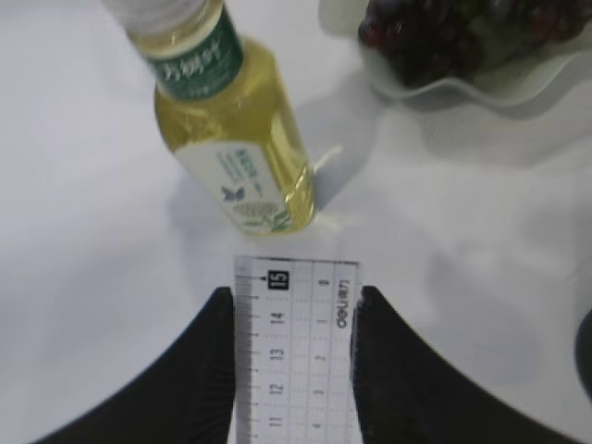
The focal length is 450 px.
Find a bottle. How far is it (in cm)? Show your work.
Position in the image: (232, 149)
Endpoints: (160, 133), (281, 81)
Size in pixels = sqrt((281 - 160)^2 + (133 - 81)^2) = 132 px
Real size: about 6.3 cm
Depth = focal length * real size / size in pixels = 450 * 6.3 / 132 = 21.5 cm
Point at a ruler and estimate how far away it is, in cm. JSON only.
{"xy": [296, 351], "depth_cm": 11.1}
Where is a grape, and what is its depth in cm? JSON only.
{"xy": [444, 31], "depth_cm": 30.1}
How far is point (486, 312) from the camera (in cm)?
27.9
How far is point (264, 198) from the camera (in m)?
0.27
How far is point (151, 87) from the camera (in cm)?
40.8
